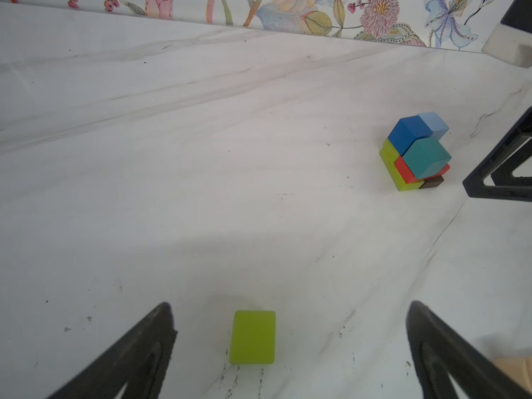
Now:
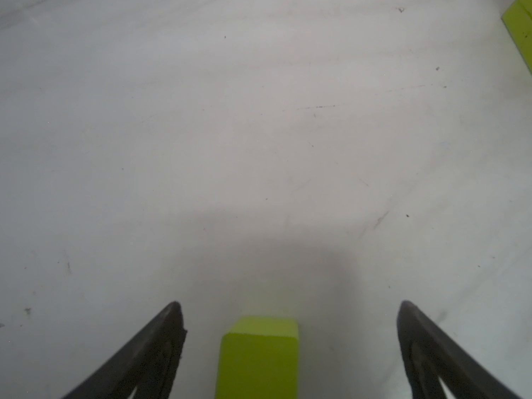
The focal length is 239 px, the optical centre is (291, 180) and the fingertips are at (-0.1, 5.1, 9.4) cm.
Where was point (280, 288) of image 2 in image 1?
[261, 297]
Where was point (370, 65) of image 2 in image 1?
[312, 173]
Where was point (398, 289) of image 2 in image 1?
[329, 298]
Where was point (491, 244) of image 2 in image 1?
[377, 272]
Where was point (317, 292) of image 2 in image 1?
[283, 299]
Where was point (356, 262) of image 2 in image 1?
[305, 282]
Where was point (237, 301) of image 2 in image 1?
[233, 304]
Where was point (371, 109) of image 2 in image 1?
[312, 197]
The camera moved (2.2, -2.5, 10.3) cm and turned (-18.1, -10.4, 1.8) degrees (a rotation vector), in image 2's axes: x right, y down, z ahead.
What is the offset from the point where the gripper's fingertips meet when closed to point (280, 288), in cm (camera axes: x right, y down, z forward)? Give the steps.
Match in image 1: (261, 297)
Lens distortion: small
With the camera's turn undone = (261, 297) rotated by (18.1, 10.4, -1.8) degrees = (308, 213)
Shift in y = 213 - 288 = -75 px
Pixels from centre = 213 - 180 = 33 px
Depth = (focal length * move down - pixels from centre * move ahead) / shift = (239 * (-2.5) - 33 * 10.3) / (-75) = (-597.5 - 339.9) / (-75) = -937.4 / (-75) = 12.5 cm
Right of the camera ~ -0.5 cm
Down from the camera ~ 5.3 cm
Offset = (right, down, depth) - fingertips = (-0.5, 5.3, 12.5) - (-0.1, 5.1, 9.4) = (-0.4, 0.2, 3.1) cm
Between the fingers? no
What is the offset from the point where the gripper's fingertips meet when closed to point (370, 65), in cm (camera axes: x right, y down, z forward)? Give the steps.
Match in image 1: (312, 173)
Lens distortion: small, but non-square pixels can throw off triangulation
Estimated depth ~ 16.3 cm
Right of the camera ~ 5.5 cm
Down from the camera ~ -7.3 cm
Offset = (right, down, depth) - fingertips = (5.5, -7.3, 16.3) - (-0.1, 5.1, 9.4) = (5.6, -12.4, 6.9) cm
Between the fingers? no
